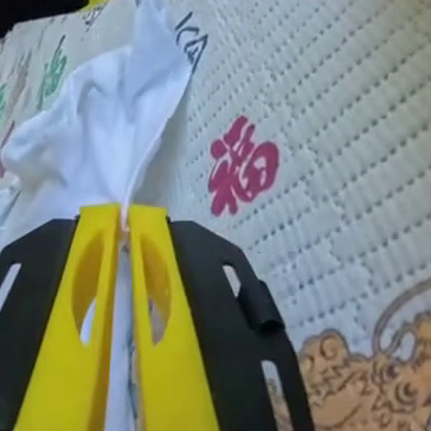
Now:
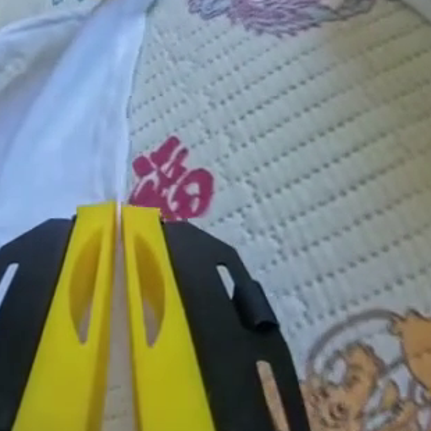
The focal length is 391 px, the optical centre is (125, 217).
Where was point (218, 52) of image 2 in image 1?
[274, 23]
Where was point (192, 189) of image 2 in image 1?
[260, 164]
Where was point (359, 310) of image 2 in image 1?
[427, 275]
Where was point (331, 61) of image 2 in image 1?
[379, 5]
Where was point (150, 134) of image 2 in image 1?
[223, 117]
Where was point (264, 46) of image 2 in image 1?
[314, 7]
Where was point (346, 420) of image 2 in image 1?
[414, 405]
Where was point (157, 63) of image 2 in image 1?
[224, 48]
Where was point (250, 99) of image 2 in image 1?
[306, 63]
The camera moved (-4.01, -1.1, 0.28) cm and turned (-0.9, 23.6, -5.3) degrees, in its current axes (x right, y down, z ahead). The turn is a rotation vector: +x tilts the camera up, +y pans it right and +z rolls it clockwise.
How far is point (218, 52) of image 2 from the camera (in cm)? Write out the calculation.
Same point in image 1: (274, 23)
Lens distortion: too large to triangulate
Estimated depth ~ 18.6 cm
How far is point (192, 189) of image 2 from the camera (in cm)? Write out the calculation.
Same point in image 1: (260, 164)
Lens distortion: too large to triangulate
Estimated depth ~ 17.4 cm
